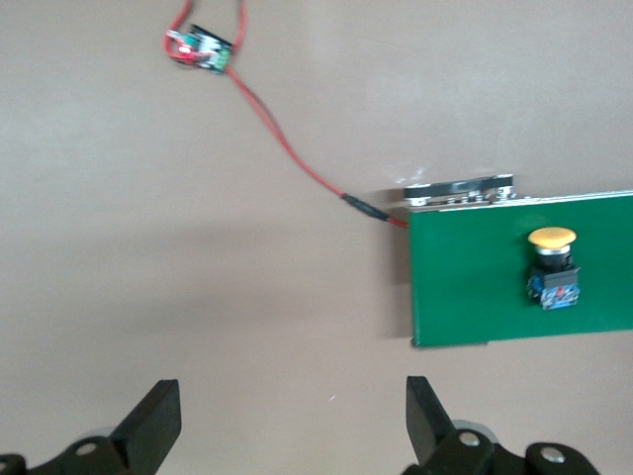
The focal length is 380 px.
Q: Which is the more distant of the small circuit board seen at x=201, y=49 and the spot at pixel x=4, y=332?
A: the spot at pixel x=4, y=332
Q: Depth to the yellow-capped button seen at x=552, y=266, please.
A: 14.9 inches
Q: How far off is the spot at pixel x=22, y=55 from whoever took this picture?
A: 16.4 inches
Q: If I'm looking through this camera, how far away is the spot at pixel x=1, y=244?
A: 18.2 inches
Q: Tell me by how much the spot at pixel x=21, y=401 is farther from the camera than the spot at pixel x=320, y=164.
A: 2.7 inches
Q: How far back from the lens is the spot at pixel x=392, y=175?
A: 17.5 inches
